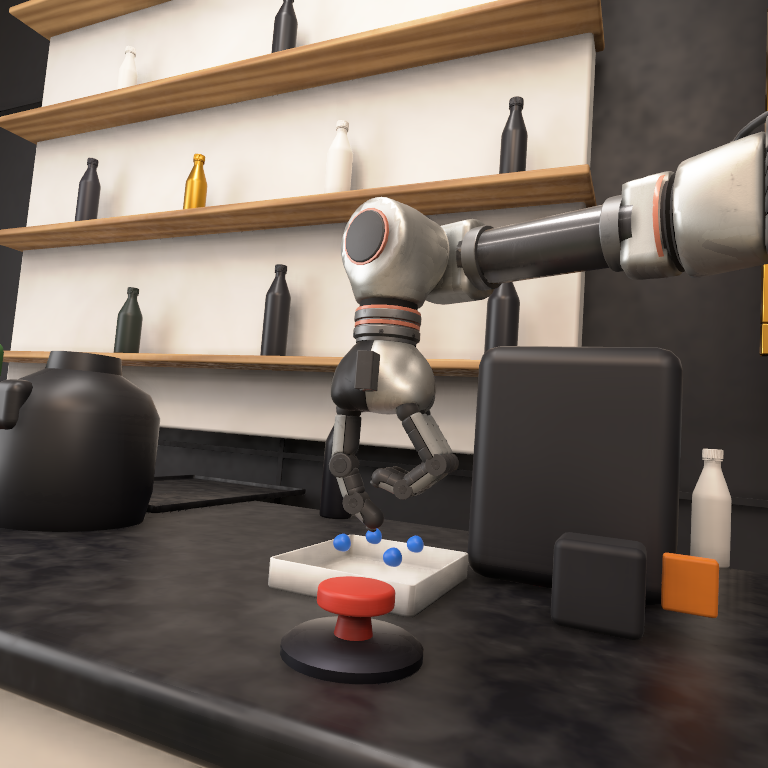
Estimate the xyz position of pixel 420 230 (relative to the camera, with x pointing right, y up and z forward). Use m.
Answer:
(0.031, 0.130, 0.496)

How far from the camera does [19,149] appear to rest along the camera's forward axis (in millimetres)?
2321

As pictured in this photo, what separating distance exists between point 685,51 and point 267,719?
158.7 centimetres

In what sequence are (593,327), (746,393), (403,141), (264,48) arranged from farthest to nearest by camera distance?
(264,48) → (403,141) → (593,327) → (746,393)

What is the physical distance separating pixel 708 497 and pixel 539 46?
3.540 ft

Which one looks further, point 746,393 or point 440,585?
point 746,393

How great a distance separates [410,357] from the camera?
19.48 inches

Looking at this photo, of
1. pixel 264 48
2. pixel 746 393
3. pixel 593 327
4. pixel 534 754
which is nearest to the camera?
pixel 534 754

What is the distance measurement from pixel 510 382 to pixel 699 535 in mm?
505

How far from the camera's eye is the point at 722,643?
1.941ft

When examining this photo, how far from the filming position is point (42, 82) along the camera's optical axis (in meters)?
2.307

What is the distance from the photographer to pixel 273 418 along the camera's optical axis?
157.3cm

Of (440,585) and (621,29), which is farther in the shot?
(621,29)

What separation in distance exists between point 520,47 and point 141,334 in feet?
4.330

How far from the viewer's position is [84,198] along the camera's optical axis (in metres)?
1.827

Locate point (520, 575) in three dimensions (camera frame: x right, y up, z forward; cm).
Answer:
(17.7, -24.8, 75.5)

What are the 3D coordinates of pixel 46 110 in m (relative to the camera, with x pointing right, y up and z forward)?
(-1.087, 0.881, 1.881)

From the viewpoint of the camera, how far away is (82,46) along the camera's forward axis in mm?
2059

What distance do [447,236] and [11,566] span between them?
0.616 meters

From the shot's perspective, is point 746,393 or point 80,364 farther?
point 746,393

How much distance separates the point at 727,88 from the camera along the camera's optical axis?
1308mm

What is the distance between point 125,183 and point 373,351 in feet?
5.817

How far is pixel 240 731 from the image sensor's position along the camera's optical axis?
379 millimetres
